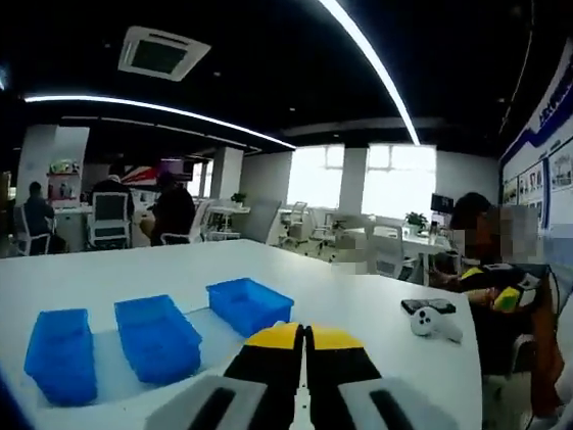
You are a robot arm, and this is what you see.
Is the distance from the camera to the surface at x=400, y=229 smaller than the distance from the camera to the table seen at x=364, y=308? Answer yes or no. no
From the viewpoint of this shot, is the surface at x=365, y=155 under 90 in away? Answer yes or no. no
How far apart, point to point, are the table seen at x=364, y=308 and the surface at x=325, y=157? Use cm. That's roughly 512.3 cm.
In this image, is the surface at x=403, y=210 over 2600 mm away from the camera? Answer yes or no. yes
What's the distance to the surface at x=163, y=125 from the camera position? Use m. About 4.166 m from the camera.
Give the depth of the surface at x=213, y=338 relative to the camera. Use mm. About 330 mm from the camera.
